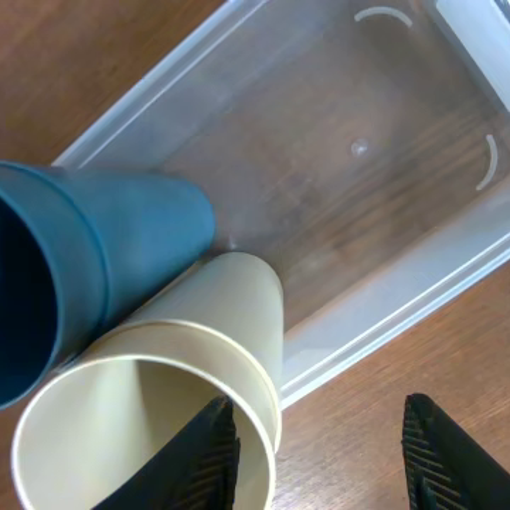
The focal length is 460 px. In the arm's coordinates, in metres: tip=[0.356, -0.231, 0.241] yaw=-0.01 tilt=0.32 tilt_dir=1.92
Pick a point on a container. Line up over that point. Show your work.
Container: pixel (384, 133)
Where the gripper would land: (361, 247)
Error right in the picture ≈ 0.015 m
Error up in the picture ≈ 0.082 m
Picture right, in the arm's axes = (cos(yaw), sin(yaw)) = (cos(-0.01), sin(-0.01)) = (1.000, -0.010)
Picture up, in the arm's axes = (-sin(yaw), cos(yaw)) = (0.010, 1.000)
Move = error right × picture right + error up × picture up = 0.015 × (1.000, -0.010) + 0.082 × (0.010, 1.000) = (0.016, 0.082) m
Target = tip + move = (0.356, -0.231) + (0.016, 0.082) = (0.372, -0.149) m
Distance to move = √(0.016² + 0.082²) = 0.084 m
Lined up before moving (within 0.02 m)? 0.084 ≥ 0.02, so no
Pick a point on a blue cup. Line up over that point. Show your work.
Blue cup: pixel (21, 252)
Where the gripper would land: (361, 247)
Error right in the picture ≈ -0.164 m
Error up in the picture ≈ 0.012 m
Picture right, in the arm's axes = (cos(yaw), sin(yaw)) = (cos(-0.01), sin(-0.01)) = (1.000, -0.010)
Picture up, in the arm's axes = (-sin(yaw), cos(yaw)) = (0.010, 1.000)
Move = error right × picture right + error up × picture up = -0.164 × (1.000, -0.010) + 0.012 × (0.010, 1.000) = (-0.164, 0.014) m
Target = tip + move = (0.356, -0.231) + (-0.164, 0.014) = (0.192, -0.217) m
Distance to move = √((-0.164)² + 0.014²) = 0.165 m
Lined up before moving (within 0.02 m)? 0.165 ≥ 0.02, so no
